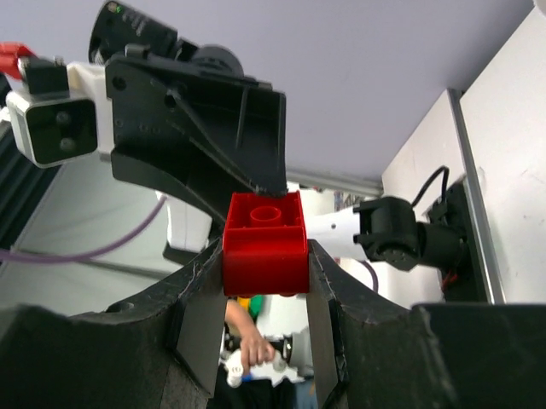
Distance of point 33,58 from the lens? Give it in cm. Roughly is fine. Use a full sentence. Point 33,58 sits 20 cm from the camera.
Can you see whether point 432,354 or point 432,271 is farther from the camera? Use a full sentence. Given point 432,354 and point 432,271, the farther one from the lens is point 432,271.
What margin of depth does point 270,315 have over point 521,17? Give it in cm. Roughly is fine. Use a full sentence. Along the depth axis, point 270,315 lies beyond point 521,17 by 181 cm.
How big is the depth gap between point 521,93 and point 357,308? Give it in cm. Roughly is fine. Use a full sentence. The range offset of point 521,93 beyond point 357,308 is 35 cm.
If I drew a straight line from point 432,354 to point 270,315, how long would it be? Give it in cm. Roughly is fine. Use a full sentence. As the crow flies, point 432,354 to point 270,315 is 238 cm.
